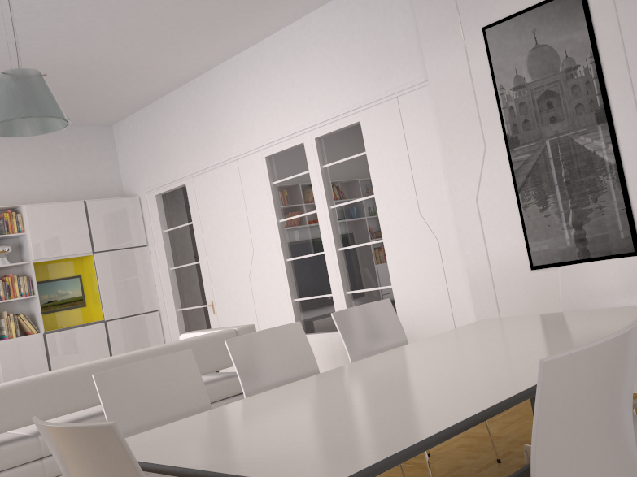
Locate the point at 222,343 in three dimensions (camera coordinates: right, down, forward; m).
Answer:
(-0.68, 0.74, 5.14)

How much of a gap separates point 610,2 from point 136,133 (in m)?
6.19

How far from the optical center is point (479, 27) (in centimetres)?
519

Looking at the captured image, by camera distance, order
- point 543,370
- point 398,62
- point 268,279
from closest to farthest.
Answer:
point 543,370, point 398,62, point 268,279

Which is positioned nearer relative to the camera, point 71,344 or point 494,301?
point 494,301

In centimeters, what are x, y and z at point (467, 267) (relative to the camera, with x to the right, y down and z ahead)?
(114, 22, 550)

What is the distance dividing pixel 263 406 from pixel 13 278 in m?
6.32

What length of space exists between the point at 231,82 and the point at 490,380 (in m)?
5.85

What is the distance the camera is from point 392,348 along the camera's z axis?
405 centimetres

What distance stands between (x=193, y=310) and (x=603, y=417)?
8.02 meters

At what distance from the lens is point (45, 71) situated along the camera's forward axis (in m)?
6.92

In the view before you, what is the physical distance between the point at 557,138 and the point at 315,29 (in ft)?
8.95

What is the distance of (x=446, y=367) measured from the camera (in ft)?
8.95

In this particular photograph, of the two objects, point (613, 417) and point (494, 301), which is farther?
point (494, 301)

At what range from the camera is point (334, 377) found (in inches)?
118

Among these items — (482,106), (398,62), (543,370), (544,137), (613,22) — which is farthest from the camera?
(398,62)

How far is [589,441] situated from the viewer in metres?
1.58

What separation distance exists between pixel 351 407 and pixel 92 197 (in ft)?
24.7

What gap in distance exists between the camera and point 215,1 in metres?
5.95

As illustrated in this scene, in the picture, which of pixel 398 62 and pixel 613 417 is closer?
pixel 613 417

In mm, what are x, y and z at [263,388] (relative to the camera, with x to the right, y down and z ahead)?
(-256, 704, 3411)

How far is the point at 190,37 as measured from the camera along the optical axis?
672 cm

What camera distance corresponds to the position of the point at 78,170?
9096mm
